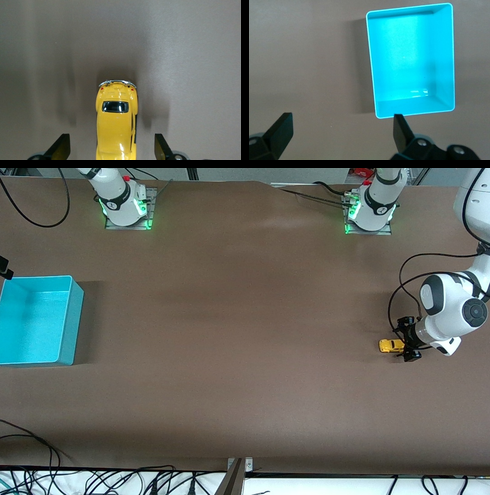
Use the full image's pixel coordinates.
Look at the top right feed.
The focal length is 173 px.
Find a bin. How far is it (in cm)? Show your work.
Position in the image: (448, 59)
Edges: (370, 65), (454, 56)
Apparent size = sqrt((454 - 370)**2 + (65 - 56)**2) = 84 px
Physical size ~ 25.6 cm
Distance = focal length * physical size / apparent size = 173 * 25.6 / 84 = 52.7 cm
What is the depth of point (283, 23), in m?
0.578
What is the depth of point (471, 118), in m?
0.629
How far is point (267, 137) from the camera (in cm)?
11.4
